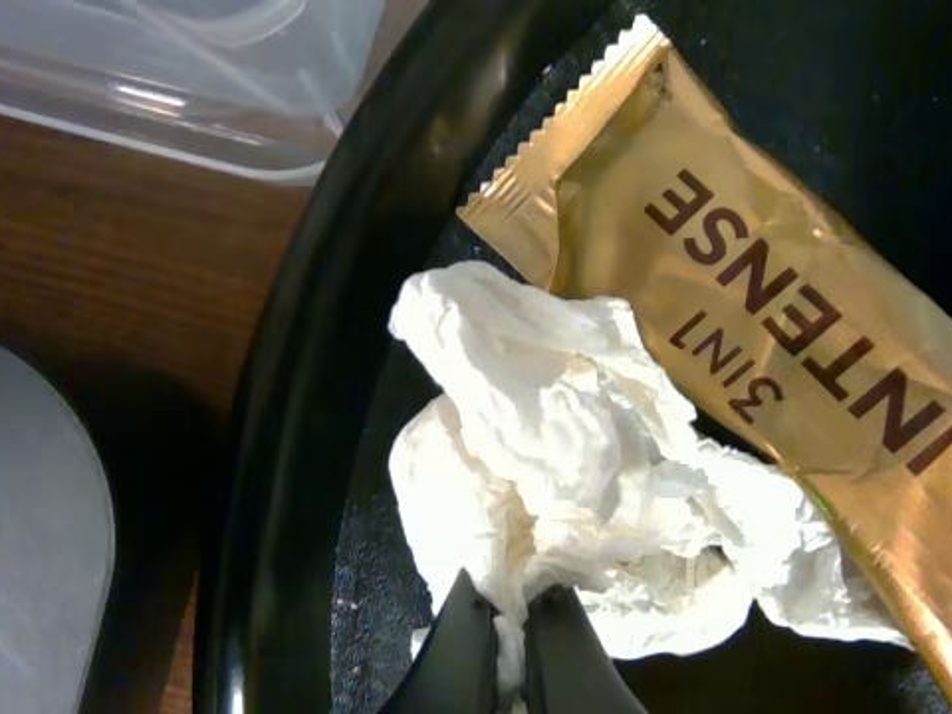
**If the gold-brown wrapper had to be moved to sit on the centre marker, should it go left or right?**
Left

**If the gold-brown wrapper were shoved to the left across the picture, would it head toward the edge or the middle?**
The middle

